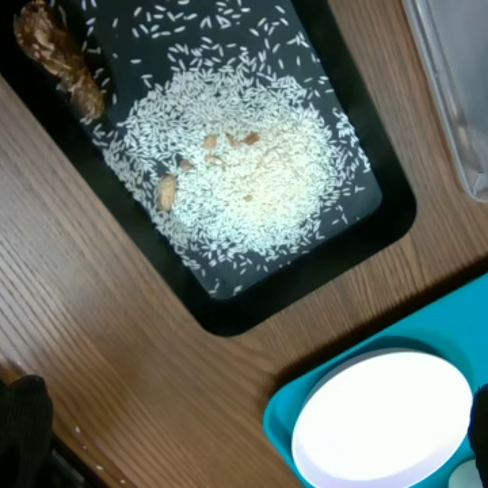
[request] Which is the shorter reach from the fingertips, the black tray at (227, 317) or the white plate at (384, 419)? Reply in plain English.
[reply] The black tray is nearer.
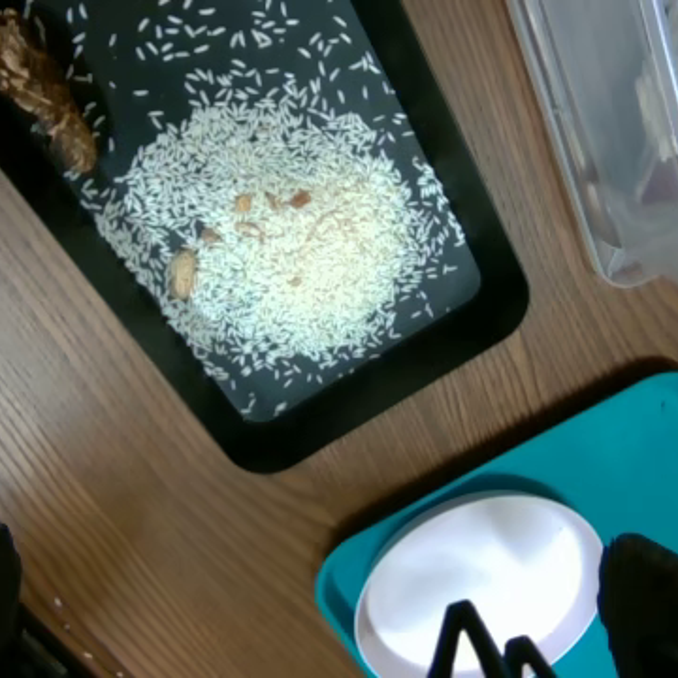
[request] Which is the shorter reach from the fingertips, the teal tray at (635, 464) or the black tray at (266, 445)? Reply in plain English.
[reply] The black tray is nearer.
